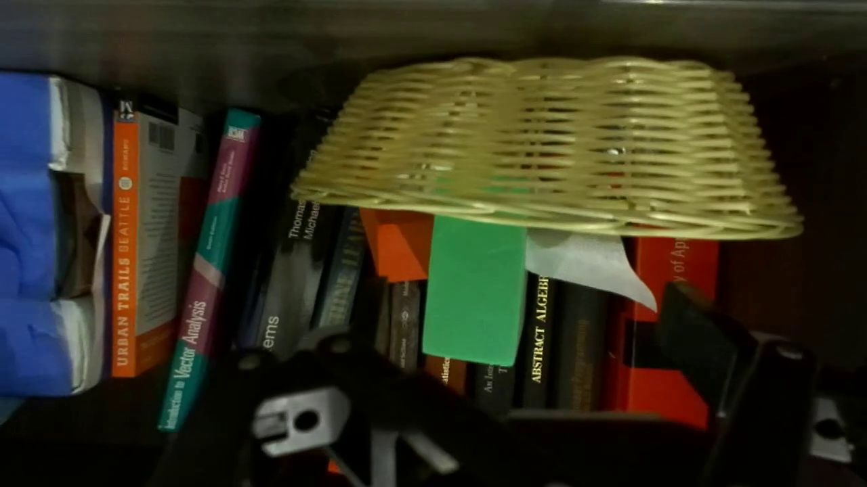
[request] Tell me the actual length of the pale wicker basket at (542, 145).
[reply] about 18.0 centimeters
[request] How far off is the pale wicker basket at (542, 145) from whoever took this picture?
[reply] about 17.9 centimeters
